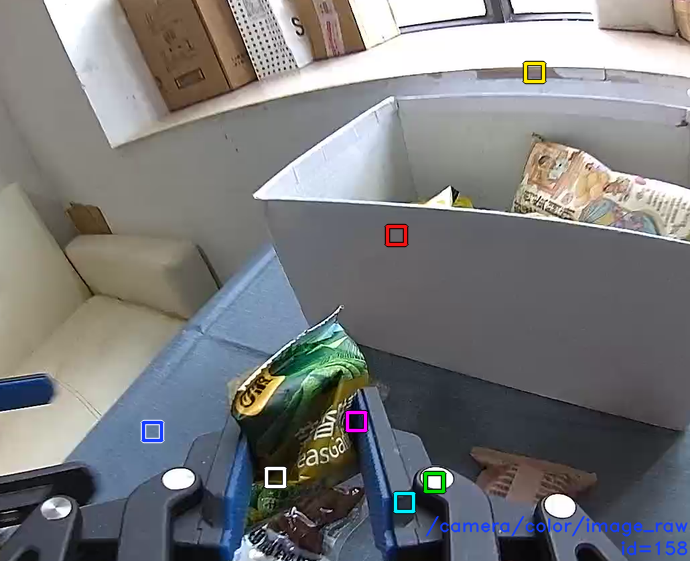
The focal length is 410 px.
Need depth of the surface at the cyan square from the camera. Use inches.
2.7 in.
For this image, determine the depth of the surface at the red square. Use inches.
8.1 in.
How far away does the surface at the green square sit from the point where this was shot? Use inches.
2.9 in.
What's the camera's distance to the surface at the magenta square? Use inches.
4.0 in.
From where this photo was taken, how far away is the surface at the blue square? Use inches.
10.8 in.
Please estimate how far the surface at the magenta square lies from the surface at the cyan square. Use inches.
1.4 in.
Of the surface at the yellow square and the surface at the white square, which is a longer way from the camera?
The surface at the yellow square.
